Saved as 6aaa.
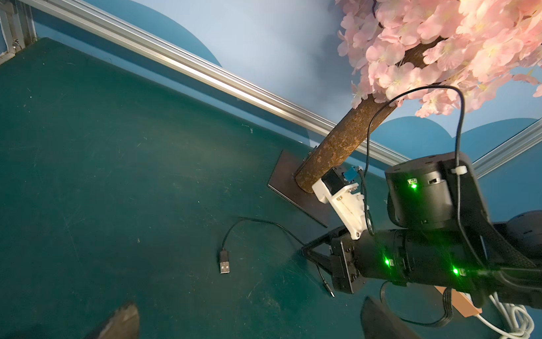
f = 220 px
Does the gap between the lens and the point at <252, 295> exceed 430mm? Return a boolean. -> false
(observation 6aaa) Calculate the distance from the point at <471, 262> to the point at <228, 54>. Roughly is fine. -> 447mm
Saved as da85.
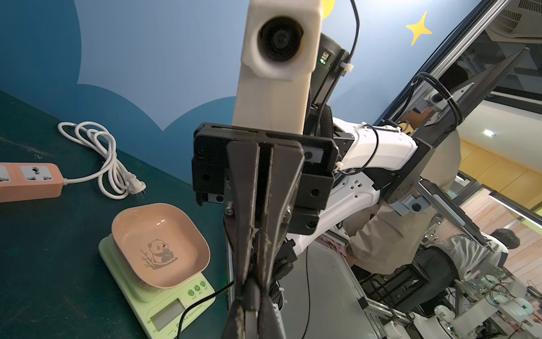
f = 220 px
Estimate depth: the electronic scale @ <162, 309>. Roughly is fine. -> 304mm
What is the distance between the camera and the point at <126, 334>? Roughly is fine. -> 269mm
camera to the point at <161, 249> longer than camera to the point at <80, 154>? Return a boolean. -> false
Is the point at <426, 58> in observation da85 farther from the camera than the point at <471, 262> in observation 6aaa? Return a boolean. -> true
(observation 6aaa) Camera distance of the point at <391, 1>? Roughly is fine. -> 274mm
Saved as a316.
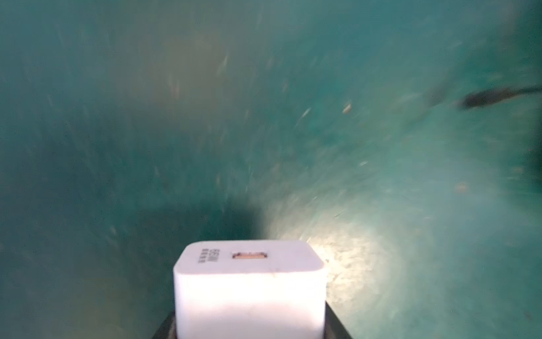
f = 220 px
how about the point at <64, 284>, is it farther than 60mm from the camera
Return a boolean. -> true
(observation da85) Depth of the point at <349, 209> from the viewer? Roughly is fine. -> 443mm
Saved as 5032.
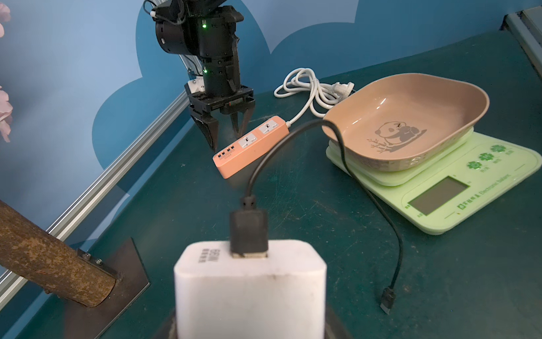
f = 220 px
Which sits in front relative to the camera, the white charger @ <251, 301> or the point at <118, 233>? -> the white charger @ <251, 301>
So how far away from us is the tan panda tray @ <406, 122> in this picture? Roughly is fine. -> 304mm
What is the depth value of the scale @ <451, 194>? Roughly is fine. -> 241mm
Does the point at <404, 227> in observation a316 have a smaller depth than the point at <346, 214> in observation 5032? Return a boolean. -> true
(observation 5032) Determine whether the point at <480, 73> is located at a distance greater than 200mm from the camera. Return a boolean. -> true
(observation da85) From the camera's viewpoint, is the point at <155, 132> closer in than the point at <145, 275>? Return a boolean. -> false
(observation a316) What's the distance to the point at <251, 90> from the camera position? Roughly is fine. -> 125mm
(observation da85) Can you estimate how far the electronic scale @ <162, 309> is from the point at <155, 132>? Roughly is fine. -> 403mm
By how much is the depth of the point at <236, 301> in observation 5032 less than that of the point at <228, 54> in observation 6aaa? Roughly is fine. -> 376mm
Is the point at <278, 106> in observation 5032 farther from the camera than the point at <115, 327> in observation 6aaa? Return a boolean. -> true
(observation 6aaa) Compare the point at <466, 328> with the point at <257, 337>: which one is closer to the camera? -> the point at <257, 337>
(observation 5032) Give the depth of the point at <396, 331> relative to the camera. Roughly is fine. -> 195mm
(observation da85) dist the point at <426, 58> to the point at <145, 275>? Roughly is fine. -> 800mm
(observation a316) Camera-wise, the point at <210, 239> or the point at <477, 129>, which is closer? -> the point at <210, 239>
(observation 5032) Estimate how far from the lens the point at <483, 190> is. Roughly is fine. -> 234mm
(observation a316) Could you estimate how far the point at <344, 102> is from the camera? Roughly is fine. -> 136mm
